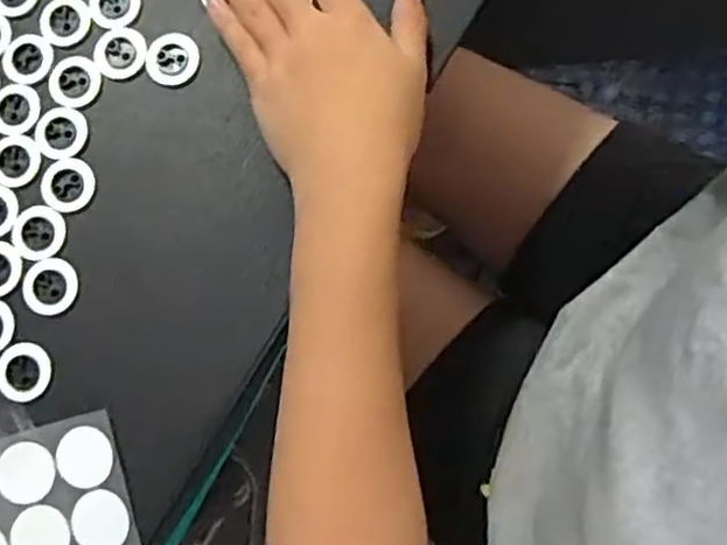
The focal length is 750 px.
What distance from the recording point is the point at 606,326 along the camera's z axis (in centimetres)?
48.6

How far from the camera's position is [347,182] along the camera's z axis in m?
0.340

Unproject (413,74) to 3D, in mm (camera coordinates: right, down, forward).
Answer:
(22, -94, 353)

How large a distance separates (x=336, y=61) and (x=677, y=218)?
0.818ft

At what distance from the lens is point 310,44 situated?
0.347 m

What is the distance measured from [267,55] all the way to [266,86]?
0.017 meters

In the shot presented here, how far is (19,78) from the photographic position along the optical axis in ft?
1.242

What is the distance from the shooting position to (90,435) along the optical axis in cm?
35.2

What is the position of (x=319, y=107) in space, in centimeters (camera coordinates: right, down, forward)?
(-2.2, -7.6, 34.0)

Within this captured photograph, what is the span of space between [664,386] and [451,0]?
21.9cm

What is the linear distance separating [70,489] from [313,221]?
17.5cm

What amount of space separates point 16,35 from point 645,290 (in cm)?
39.4

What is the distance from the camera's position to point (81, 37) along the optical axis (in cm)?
38.3

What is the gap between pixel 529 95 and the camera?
60.1 cm

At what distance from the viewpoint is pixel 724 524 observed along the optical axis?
283mm

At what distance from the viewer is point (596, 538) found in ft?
1.058

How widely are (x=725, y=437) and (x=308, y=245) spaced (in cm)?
18.1

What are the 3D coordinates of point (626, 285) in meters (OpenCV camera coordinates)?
(0.157, 0.006, 0.485)
